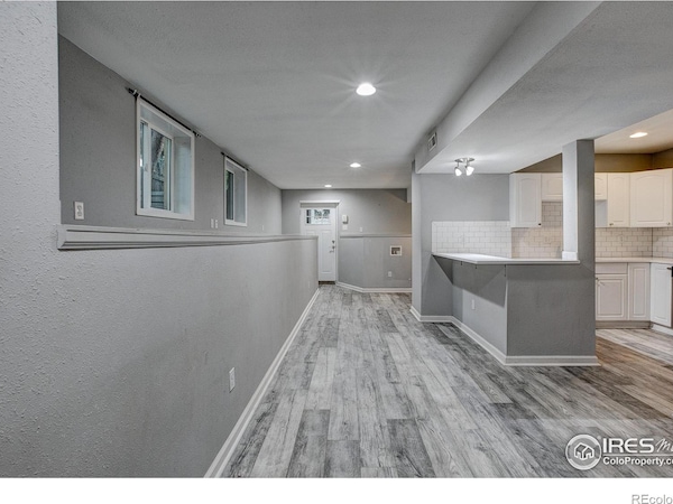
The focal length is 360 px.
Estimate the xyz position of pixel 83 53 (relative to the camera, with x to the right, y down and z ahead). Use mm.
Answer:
(-1641, -1293, 2373)

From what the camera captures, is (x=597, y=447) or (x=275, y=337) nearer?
(x=597, y=447)

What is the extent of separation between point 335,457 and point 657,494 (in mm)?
1637

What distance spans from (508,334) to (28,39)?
3724 mm

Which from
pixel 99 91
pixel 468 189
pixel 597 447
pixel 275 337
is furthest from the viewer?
pixel 468 189

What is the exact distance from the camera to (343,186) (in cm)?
833

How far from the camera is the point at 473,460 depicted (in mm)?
1895

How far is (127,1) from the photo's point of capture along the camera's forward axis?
6.04 feet

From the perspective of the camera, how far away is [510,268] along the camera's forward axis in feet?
11.3

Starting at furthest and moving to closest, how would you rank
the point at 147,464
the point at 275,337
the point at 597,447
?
the point at 275,337
the point at 597,447
the point at 147,464

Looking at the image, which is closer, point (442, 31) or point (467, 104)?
point (442, 31)

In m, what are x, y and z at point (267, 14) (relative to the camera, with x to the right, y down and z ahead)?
(-0.36, -1.24, 1.87)

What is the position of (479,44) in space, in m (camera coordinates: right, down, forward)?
(0.86, -1.24, 2.13)

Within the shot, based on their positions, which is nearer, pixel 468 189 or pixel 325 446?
pixel 325 446

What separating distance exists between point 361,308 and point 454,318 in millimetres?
1716

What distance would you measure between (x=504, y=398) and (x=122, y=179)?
3364 mm

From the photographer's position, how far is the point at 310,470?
184cm

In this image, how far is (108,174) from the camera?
2.67 metres

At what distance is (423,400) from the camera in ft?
8.64

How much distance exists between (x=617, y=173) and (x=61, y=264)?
6115 millimetres

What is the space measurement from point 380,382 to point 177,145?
3.29 metres

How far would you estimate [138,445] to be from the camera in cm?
117

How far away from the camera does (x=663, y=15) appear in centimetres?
141
